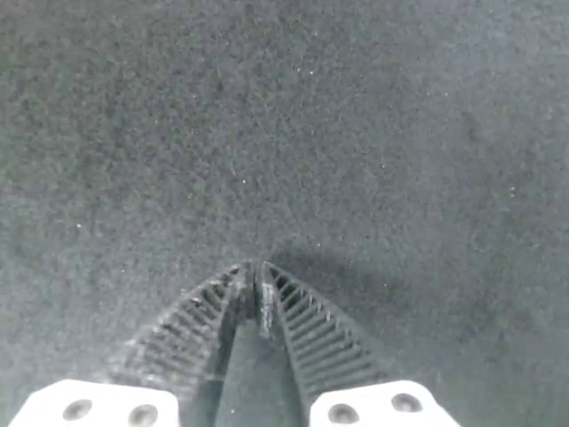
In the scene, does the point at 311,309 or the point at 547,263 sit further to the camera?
the point at 547,263

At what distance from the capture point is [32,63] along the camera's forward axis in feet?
0.450

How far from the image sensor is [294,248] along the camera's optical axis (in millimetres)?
141

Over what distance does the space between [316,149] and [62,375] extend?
115mm

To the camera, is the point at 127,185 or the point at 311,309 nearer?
the point at 311,309

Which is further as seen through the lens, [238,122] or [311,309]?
[238,122]

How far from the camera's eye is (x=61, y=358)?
0.134 meters

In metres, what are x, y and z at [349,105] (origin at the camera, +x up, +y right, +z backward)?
(0.037, 0.025, -0.144)

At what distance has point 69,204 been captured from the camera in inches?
5.35

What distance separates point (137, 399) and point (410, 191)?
11.0 centimetres

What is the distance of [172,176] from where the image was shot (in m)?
0.139

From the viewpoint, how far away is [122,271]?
13.7 cm

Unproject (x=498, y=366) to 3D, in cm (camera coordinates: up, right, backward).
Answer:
(-5.7, 7.9, -14.6)

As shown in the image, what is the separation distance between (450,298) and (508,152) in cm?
5.7

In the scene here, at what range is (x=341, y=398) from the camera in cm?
7.6

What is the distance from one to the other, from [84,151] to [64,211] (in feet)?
0.069

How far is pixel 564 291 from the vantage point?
0.147 m

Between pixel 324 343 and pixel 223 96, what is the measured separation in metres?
0.091

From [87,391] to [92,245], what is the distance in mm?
71

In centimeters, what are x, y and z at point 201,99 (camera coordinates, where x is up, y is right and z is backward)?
(3.8, -2.7, -14.1)

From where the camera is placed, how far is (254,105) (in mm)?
142
